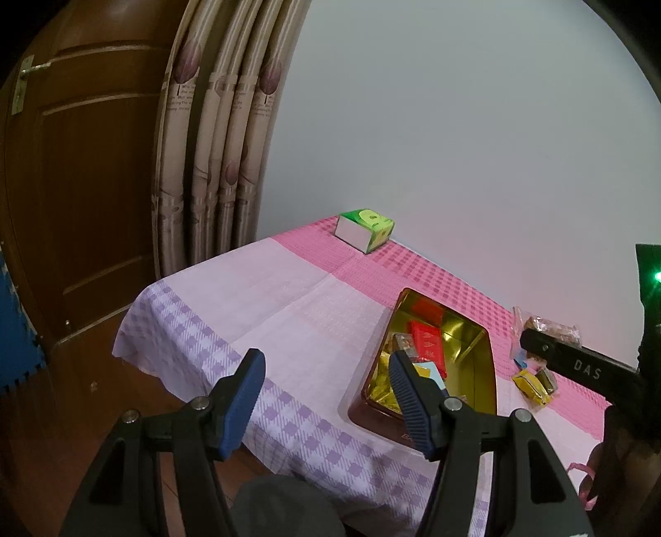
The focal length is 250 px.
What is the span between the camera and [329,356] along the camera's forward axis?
0.319 metres

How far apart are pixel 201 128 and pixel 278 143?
0.954ft

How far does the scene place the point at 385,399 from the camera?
0.839 ft

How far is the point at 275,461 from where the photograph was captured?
22.2 centimetres

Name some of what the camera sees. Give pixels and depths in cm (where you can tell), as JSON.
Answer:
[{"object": "wooden door", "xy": [83, 186]}, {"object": "tin", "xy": [481, 371], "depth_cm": 32.5}]

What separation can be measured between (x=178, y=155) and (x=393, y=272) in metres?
0.672

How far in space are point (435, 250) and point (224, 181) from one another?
2.336 ft

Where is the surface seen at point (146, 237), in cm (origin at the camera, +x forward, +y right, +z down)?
(79.0, -68.9, -18.2)

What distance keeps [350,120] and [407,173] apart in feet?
0.752

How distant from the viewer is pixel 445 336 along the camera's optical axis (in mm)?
410

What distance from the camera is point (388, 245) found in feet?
2.140

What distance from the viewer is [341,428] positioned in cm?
24.1

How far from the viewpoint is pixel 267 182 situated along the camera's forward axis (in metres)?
0.882

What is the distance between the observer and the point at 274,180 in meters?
0.860

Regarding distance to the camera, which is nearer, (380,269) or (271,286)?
(271,286)

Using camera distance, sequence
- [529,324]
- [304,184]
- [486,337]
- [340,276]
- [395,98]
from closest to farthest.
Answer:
[529,324] → [486,337] → [340,276] → [395,98] → [304,184]

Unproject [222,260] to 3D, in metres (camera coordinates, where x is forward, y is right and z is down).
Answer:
(0.414, -0.180, -0.041)

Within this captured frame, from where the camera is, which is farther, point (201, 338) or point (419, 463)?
point (201, 338)
